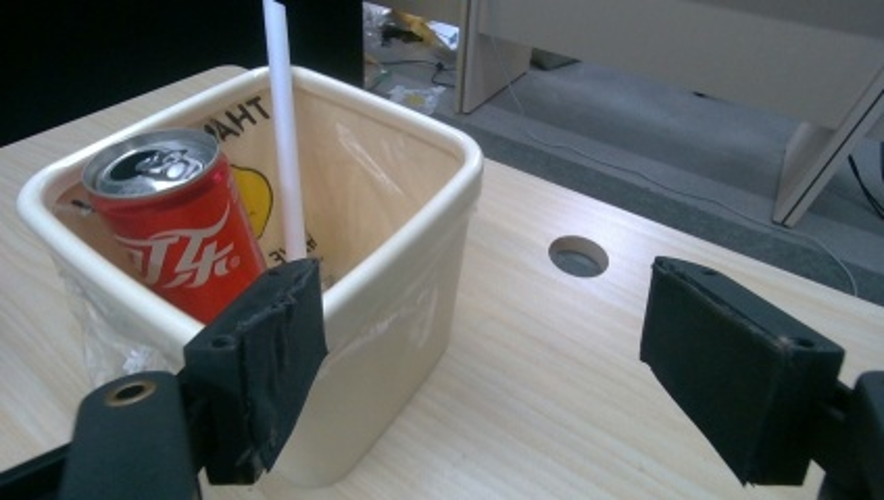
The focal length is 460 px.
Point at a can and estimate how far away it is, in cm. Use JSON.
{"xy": [172, 236], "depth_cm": 19.1}
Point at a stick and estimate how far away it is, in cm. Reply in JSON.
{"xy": [284, 130], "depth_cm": 25.2}
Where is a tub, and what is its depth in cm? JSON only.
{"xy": [403, 303], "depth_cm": 19.6}
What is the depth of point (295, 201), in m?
0.256
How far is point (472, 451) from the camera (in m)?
0.263
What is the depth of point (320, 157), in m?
0.296
